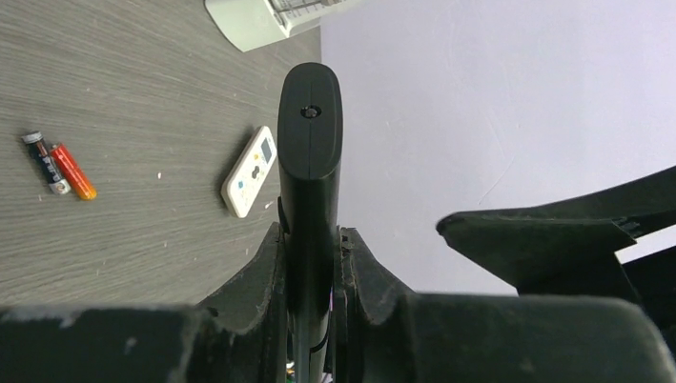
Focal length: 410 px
Prompt: Estimate the distance from the camera to pixel column 264, row 22. Round it.
Response: 18 inches.

Prompt: Say how much deeper pixel column 646, row 42 sits than pixel column 77, row 313. Round it.
Response: 28 inches.

Prompt: Which is closer: pixel column 649, row 34, pixel column 559, row 237?
Response: Pixel column 559, row 237.

Prompt: How far does the camera sit from pixel column 273, row 231? Round it.
Response: 5 inches.

Prompt: Measure how far pixel column 559, row 237 and pixel column 646, row 42 are from each other. Round it.
Response: 30 inches.

Prompt: Looking at this photo, what's the depth of pixel column 136, row 198? Round it.
Response: 13 inches.

